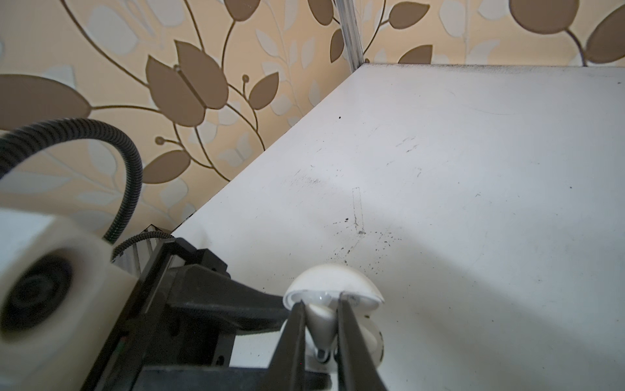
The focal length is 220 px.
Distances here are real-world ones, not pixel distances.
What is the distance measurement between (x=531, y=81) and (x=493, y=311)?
39.7 centimetres

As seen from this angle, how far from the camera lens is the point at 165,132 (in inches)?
18.32

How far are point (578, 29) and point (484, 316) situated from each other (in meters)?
0.483

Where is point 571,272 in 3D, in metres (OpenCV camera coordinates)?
(0.242, 0.075, 0.210)

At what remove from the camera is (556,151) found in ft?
0.958

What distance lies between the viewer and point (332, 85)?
718 millimetres

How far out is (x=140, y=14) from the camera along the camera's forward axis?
1.249 feet

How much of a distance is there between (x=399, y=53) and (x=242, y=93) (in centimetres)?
44.3

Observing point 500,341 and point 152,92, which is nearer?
point 500,341

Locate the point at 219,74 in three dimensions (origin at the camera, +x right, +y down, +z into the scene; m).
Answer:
(-0.227, -0.242, 0.493)

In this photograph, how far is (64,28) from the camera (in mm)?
335

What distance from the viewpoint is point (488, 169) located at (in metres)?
0.309

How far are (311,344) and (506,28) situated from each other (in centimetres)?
61.2

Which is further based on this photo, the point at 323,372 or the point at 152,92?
the point at 152,92

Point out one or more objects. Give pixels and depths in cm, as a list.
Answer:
- white earbud [320,328]: 9.2 cm

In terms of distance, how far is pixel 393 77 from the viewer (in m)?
0.563

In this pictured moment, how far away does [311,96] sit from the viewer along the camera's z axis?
2.223 feet

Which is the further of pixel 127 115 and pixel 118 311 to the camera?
pixel 127 115
